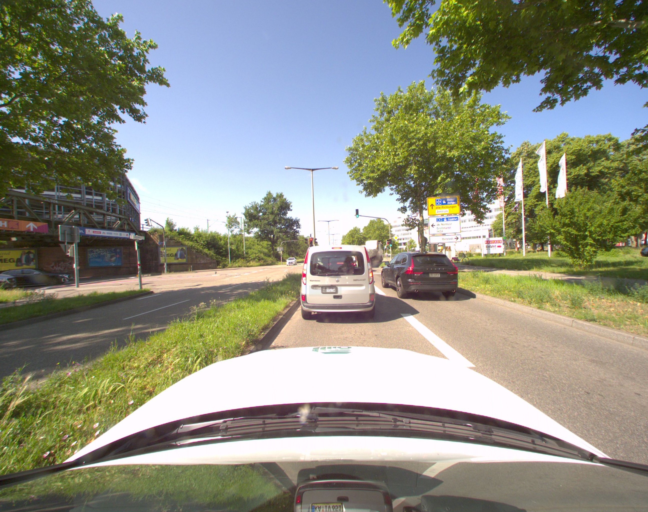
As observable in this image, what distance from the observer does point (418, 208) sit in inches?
898

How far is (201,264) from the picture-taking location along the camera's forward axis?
41.3m

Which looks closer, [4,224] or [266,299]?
[266,299]

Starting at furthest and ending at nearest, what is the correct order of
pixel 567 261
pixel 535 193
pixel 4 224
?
pixel 535 193 > pixel 4 224 > pixel 567 261

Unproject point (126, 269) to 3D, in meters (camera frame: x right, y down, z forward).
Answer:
(-29.98, 2.18, 36.05)

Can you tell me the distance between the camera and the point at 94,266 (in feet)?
112

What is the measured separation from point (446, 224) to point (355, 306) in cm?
1236

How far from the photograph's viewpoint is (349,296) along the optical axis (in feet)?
17.7

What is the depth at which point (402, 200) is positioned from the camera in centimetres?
1983

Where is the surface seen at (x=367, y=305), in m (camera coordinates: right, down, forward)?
(0.86, 1.11, 5.35)

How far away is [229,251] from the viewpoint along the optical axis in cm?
4669

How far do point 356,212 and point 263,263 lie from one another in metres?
32.3

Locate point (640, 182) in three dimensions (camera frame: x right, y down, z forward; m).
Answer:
(21.74, -4.95, 16.91)

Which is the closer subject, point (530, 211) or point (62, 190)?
point (62, 190)

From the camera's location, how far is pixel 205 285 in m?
16.9

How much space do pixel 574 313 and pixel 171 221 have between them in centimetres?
5036

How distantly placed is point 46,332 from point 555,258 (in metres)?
33.2

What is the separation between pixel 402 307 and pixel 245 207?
71429mm

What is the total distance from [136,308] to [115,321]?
217 centimetres

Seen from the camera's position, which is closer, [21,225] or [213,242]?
[21,225]

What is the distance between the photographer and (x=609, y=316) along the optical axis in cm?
485

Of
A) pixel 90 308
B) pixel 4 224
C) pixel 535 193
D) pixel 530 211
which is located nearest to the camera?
pixel 90 308

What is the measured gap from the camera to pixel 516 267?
56.8 ft
